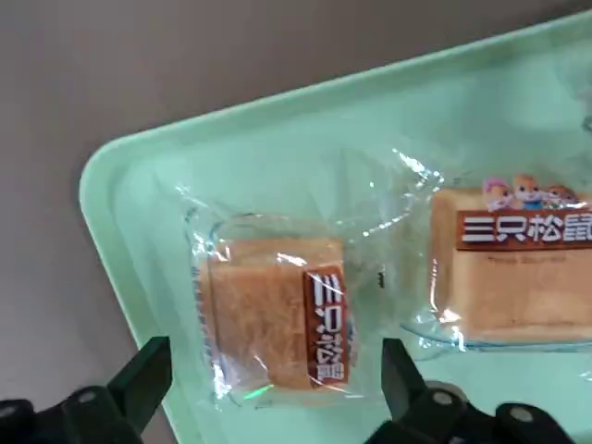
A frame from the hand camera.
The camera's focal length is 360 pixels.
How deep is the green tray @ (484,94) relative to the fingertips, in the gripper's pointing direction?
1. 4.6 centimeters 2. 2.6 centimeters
1. 4.6 centimeters
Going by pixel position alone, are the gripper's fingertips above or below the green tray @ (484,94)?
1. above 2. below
2. below
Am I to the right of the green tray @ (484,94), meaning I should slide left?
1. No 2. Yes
1. No
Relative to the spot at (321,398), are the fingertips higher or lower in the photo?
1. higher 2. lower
1. higher
